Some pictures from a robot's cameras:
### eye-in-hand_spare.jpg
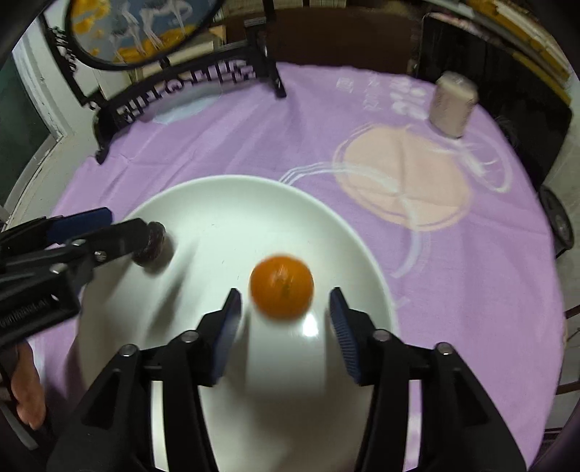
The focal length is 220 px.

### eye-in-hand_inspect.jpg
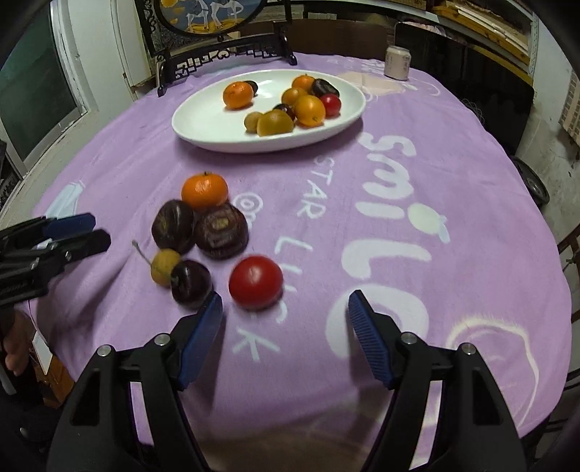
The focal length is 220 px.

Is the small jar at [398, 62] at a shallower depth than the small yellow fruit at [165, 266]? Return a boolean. False
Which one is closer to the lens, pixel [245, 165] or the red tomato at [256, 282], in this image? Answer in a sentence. The red tomato at [256, 282] is nearer.
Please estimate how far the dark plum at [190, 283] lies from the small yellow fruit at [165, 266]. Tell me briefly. Estimated: 27 millimetres.
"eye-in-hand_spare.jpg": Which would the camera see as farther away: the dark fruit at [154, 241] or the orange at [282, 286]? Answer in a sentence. The dark fruit is more distant.
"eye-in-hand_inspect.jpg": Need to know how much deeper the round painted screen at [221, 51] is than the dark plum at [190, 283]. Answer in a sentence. The round painted screen at [221, 51] is 321 millimetres farther back.
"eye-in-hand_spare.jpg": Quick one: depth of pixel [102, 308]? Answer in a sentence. I'd say 146 millimetres.
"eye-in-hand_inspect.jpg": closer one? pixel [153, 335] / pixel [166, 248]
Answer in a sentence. Pixel [153, 335] is closer.
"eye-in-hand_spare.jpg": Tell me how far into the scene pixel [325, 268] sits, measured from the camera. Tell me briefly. Roughly 153 millimetres.
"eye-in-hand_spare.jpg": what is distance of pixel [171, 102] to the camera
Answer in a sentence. I'd estimate 335 millimetres.
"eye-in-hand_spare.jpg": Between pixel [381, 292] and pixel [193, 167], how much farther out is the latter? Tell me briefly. Roughly 117 millimetres farther from the camera.
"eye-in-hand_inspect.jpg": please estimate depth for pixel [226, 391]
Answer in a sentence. It's about 100 millimetres away.
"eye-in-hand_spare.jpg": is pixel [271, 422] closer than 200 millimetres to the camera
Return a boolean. True
